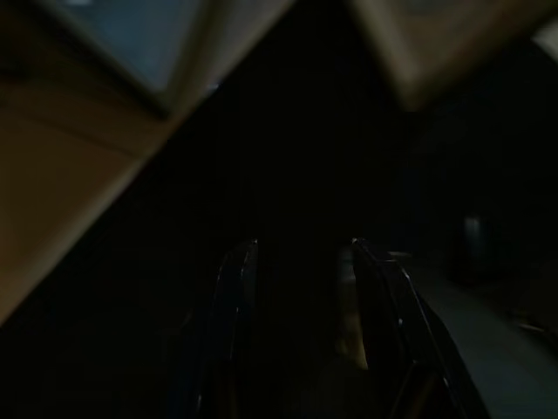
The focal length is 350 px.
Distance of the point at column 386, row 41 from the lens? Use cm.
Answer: around 57 centimetres
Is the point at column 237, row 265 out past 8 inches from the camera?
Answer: no
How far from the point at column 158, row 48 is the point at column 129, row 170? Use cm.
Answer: around 22 centimetres
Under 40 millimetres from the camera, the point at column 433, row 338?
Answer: no
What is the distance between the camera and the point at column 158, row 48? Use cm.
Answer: around 54 centimetres
